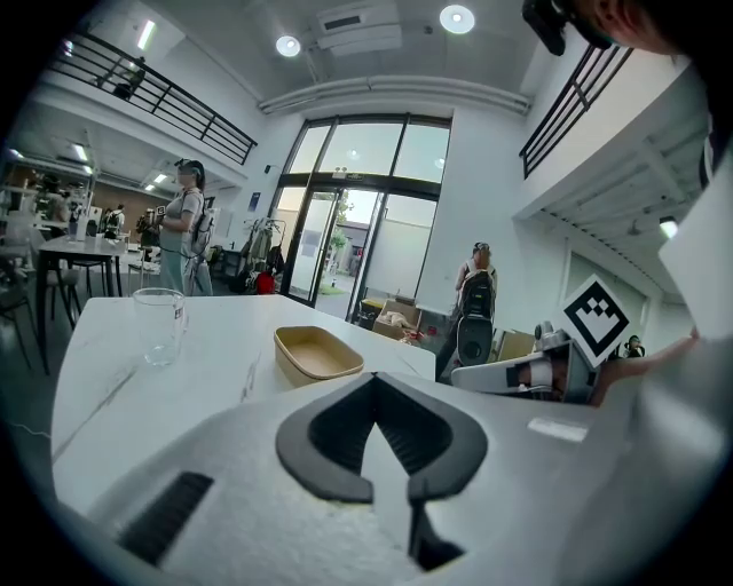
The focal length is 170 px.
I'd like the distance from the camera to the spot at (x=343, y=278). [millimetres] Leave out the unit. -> 3149
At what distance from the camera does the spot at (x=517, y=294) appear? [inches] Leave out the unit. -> 83.3
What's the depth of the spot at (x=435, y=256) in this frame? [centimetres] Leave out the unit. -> 246.9
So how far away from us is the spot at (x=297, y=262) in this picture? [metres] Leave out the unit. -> 3.258
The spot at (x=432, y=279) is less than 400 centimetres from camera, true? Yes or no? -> Yes
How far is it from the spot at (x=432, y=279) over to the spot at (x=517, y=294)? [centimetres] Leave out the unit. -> 132.1
